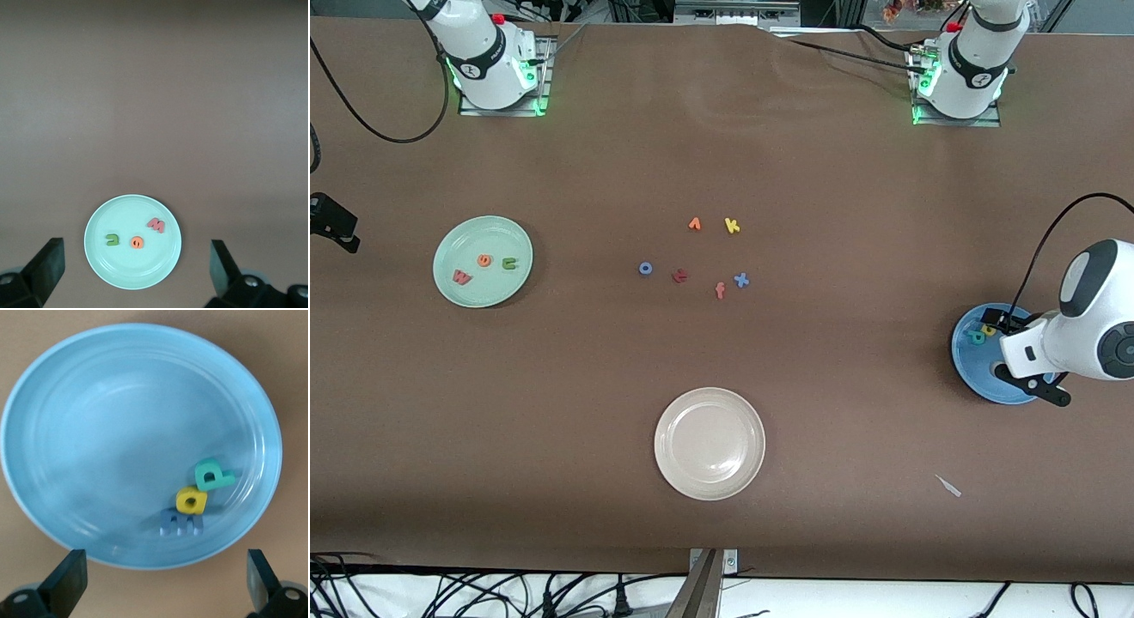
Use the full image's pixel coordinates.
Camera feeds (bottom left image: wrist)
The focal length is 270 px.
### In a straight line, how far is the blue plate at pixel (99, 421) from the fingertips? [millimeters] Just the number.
104

